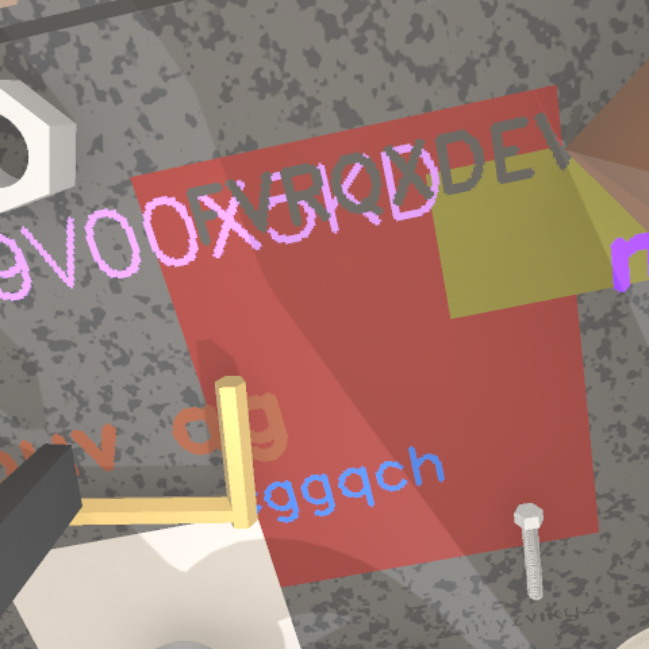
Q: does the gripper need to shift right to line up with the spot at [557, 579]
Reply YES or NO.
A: YES
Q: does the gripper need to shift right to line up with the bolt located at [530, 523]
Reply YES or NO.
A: YES
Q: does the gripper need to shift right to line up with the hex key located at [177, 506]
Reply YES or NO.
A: NO
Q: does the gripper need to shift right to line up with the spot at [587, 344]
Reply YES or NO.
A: YES
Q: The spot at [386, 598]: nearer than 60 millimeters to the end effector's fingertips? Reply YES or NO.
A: YES
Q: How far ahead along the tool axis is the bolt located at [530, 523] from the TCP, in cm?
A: ~0.5 centimeters
